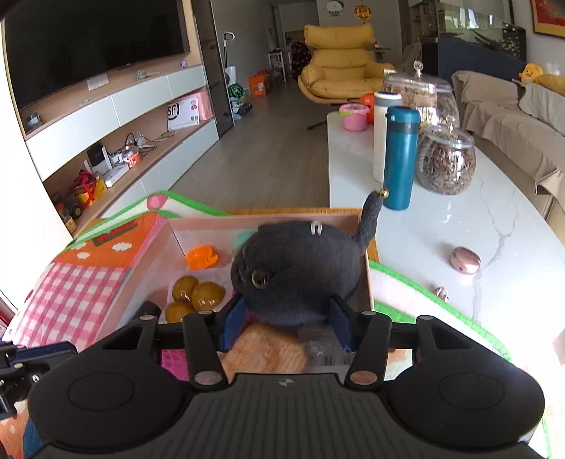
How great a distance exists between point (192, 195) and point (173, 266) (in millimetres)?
1370

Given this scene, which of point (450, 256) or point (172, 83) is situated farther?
point (172, 83)

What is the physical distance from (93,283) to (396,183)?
0.556 metres

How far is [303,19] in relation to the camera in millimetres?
4315

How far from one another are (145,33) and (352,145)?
5.369 ft

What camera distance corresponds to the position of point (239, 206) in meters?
1.344

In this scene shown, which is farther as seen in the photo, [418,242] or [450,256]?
[418,242]

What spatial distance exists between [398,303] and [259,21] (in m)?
5.622

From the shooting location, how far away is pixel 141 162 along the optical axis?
1445 mm

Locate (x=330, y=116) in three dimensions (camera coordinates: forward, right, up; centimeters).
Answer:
(112.7, 20.7, 56.7)

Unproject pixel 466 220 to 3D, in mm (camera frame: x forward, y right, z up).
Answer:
(475, 392, 38)

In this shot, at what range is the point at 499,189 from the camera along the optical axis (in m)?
0.547

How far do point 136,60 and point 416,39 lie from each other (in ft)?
14.739

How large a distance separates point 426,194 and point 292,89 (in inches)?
164.62

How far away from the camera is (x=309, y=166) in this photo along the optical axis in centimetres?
160.3

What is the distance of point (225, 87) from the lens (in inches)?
90.83

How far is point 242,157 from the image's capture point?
1.858m

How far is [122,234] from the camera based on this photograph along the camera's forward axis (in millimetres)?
364

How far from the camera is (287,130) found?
222.1cm

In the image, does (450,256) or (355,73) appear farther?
(355,73)

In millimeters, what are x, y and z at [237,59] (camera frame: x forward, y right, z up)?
(3163, -706, 2603)

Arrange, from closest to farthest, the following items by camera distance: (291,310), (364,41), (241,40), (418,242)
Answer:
1. (291,310)
2. (418,242)
3. (364,41)
4. (241,40)

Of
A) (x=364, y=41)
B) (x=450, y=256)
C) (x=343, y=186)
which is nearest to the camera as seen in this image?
(x=450, y=256)
